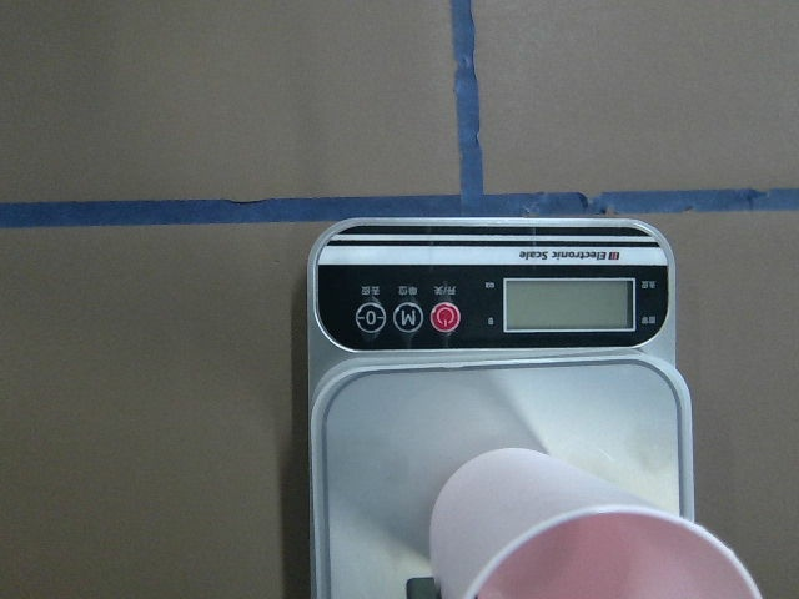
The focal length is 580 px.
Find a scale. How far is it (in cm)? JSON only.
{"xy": [467, 337], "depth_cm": 22.9}
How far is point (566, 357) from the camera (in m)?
0.217
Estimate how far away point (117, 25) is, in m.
0.235
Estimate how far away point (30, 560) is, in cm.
23.4
